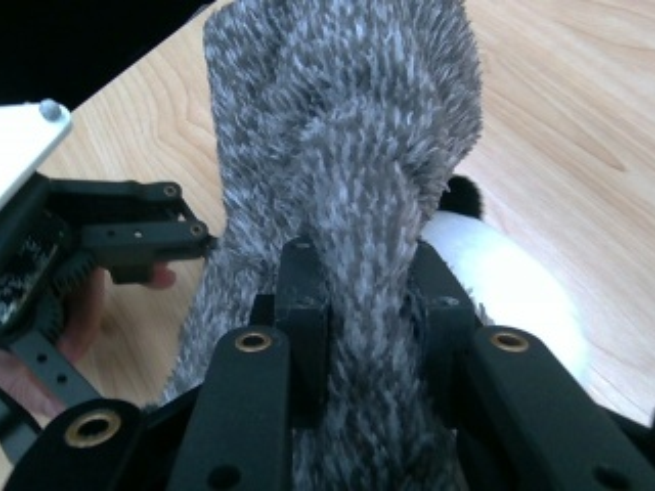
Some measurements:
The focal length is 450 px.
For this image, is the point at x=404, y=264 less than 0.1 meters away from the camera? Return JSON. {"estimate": true}
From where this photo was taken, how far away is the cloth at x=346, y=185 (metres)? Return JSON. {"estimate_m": 0.085}
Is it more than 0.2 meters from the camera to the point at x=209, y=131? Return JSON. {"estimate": true}
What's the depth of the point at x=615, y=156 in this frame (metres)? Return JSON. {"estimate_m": 0.222}
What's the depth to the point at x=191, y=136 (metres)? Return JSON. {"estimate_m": 0.310}
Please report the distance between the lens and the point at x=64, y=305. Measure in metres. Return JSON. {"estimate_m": 0.196}
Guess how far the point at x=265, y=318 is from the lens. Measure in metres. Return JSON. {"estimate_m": 0.083}
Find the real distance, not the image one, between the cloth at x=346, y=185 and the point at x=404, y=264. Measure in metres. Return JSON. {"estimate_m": 0.018}
